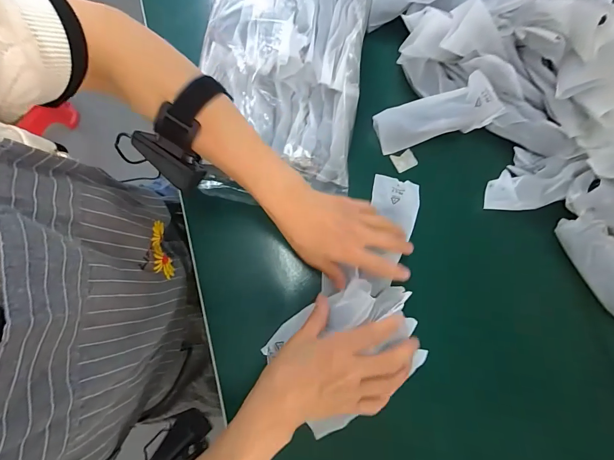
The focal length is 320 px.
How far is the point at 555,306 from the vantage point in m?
0.536

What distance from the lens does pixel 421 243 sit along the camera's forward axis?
611 millimetres

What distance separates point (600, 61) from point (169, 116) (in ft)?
1.432

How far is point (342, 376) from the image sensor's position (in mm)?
282

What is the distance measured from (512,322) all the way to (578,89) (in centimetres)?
37.8

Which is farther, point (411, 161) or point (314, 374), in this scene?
point (411, 161)

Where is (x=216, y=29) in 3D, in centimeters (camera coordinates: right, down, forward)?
(-11.0, -24.4, 38.8)

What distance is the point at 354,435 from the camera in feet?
1.630

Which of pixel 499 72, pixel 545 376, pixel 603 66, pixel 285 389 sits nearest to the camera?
pixel 285 389

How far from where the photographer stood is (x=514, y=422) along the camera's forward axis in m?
0.482

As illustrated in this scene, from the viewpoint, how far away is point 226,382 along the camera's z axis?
437mm

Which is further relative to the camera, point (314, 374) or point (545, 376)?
point (545, 376)

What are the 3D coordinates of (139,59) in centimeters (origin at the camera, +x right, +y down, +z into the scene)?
(-13.4, -13.7, 25.6)

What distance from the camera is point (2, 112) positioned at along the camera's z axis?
0.211 meters

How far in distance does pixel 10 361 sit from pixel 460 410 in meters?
0.568

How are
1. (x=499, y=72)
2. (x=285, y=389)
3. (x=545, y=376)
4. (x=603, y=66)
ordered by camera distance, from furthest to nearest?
(x=545, y=376), (x=499, y=72), (x=603, y=66), (x=285, y=389)

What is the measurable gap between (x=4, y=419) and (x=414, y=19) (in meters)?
0.521

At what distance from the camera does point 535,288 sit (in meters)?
0.552

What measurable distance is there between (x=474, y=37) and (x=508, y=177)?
0.173 m

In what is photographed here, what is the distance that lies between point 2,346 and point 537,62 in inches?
22.65

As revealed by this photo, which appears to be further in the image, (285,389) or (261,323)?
(261,323)

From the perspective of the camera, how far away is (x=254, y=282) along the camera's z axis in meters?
0.483

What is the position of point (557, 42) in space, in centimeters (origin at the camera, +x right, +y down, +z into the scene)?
(28.7, -21.5, 36.7)
